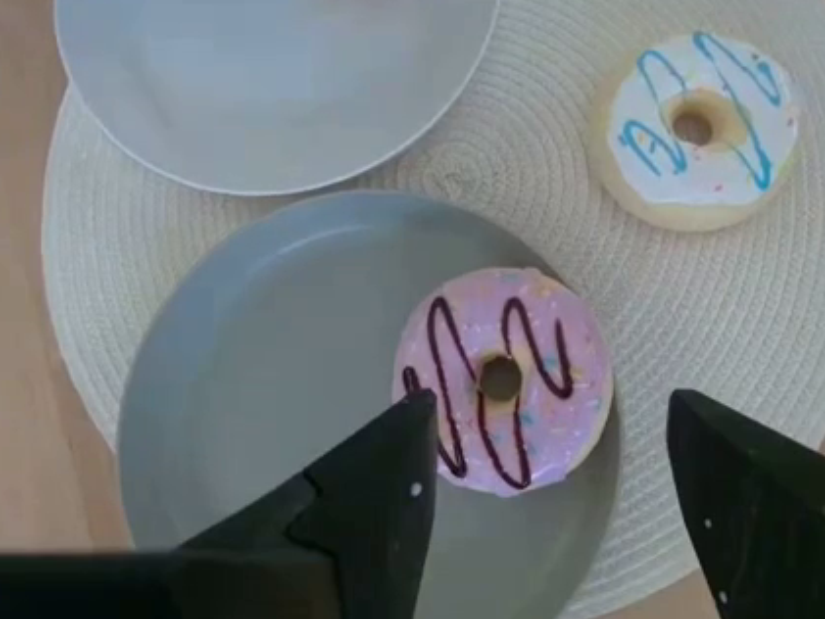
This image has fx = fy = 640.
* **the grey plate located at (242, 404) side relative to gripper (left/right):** left
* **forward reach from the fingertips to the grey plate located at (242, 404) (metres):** 0.131
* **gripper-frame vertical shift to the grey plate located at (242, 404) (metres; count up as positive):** -0.064
